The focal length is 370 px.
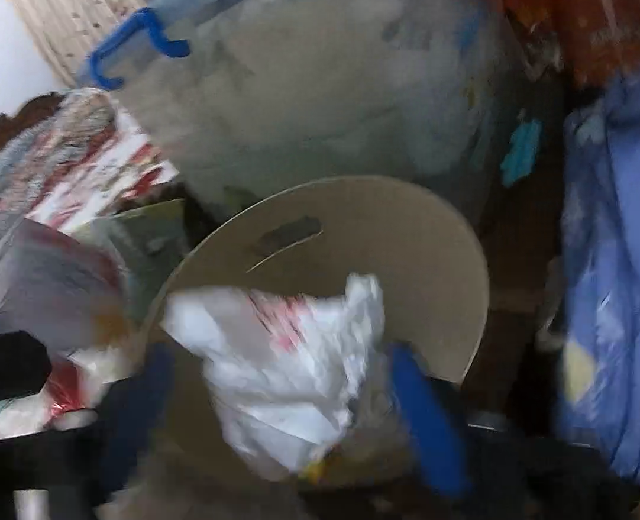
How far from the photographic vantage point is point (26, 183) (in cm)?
113.2

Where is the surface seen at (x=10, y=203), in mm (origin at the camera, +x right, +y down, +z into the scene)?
(-1257, -238, 1083)

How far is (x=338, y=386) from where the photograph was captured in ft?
0.406

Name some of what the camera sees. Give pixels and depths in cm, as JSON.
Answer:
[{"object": "round trash bin", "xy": [398, 233], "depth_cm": 25.4}]

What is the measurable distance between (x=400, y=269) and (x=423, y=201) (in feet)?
0.188

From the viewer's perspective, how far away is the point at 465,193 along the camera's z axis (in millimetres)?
375

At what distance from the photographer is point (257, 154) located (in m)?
0.341

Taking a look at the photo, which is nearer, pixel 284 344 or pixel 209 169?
pixel 284 344

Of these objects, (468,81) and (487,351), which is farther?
(487,351)

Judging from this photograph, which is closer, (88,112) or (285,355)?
(285,355)

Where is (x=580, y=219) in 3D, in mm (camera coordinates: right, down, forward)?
(305, -45, 342)

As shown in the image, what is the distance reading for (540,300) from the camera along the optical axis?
0.366m

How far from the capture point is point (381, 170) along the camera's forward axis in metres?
0.291

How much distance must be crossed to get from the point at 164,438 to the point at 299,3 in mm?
272

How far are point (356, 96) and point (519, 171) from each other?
14.71 inches

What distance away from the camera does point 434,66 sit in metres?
0.241

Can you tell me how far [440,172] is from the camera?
305mm

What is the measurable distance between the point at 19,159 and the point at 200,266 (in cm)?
200.2
